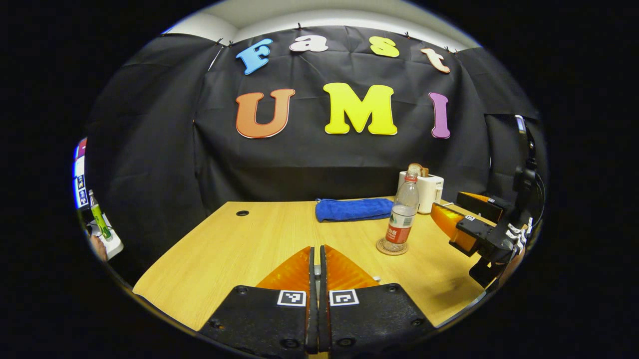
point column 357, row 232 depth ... 46 cm.
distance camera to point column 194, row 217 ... 65 cm.
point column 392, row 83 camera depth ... 60 cm.
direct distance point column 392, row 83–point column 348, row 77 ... 23 cm.
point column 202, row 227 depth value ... 42 cm.
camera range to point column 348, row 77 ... 61 cm.
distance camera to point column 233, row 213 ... 58 cm.
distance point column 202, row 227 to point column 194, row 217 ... 34 cm.
